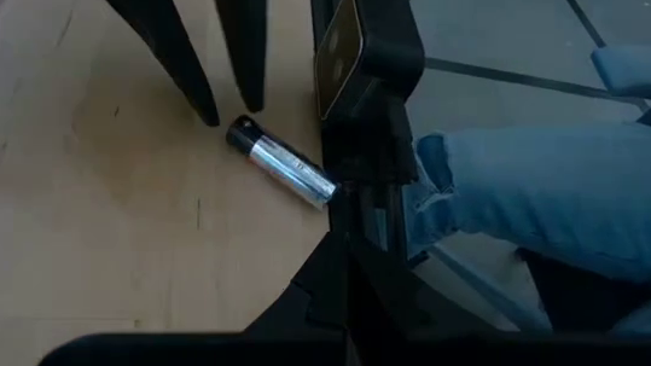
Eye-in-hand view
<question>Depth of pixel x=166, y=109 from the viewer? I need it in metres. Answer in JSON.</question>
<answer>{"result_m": 0.169}</answer>
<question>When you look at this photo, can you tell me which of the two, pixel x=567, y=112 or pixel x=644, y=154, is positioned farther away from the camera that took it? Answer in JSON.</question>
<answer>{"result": "pixel x=567, y=112"}</answer>
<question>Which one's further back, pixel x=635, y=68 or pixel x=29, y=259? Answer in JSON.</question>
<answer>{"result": "pixel x=635, y=68"}</answer>
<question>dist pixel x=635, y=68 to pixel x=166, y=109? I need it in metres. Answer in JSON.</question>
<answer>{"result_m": 0.712}</answer>
